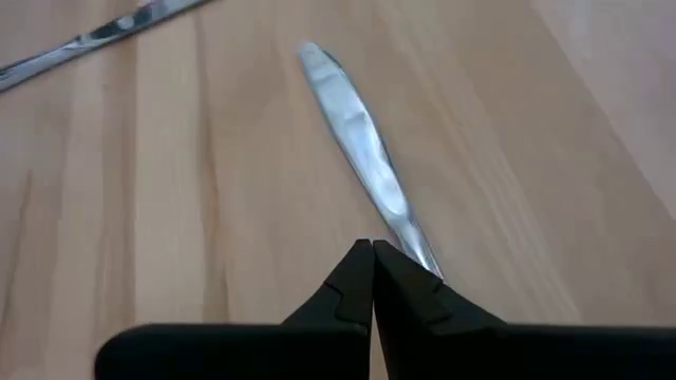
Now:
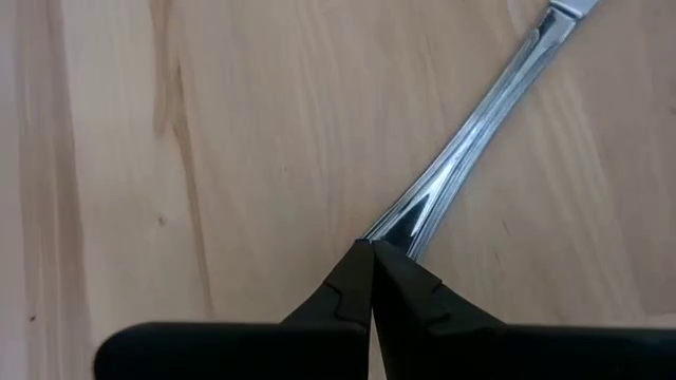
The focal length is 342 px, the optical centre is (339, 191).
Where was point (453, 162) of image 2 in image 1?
hidden
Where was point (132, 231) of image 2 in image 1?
out of view
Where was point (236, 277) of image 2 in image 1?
out of view
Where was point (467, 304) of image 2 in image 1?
on the gripper
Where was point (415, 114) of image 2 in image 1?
hidden
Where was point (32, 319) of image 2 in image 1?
out of view
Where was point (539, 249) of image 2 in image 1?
out of view
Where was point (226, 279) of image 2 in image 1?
out of view
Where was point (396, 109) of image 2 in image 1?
hidden
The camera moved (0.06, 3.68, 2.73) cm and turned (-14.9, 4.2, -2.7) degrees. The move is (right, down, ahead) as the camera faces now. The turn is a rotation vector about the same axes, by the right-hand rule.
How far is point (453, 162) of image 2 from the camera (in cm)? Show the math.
Match in image 1: hidden, so can't triangulate
Depth ≈ 11.1 cm
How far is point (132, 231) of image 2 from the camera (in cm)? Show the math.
Match in image 1: out of view, so can't triangulate
Depth ≈ 12.4 cm
